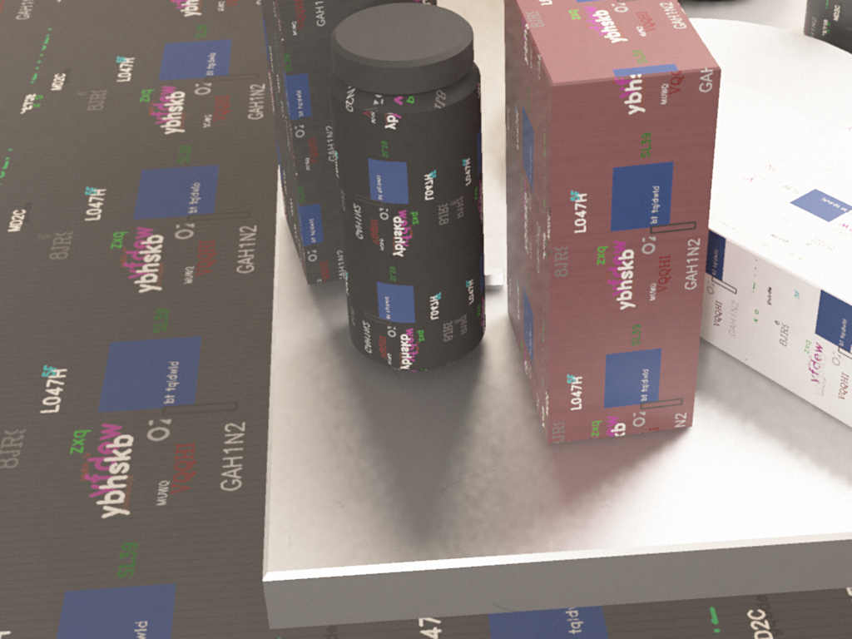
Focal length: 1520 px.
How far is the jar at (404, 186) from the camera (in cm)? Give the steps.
True size ≈ 5.9 cm
Endpoints: (337, 189), (482, 184)
Size in the image = sqrt((482 - 337)^2 + (189 - 184)^2) = 145 px
Depth = focal length * true size / size in the image = 1520 * 5.9 / 145 = 61.8 cm
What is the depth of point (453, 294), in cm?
63.1
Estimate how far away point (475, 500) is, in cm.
58.9
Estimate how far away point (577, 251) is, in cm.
56.0
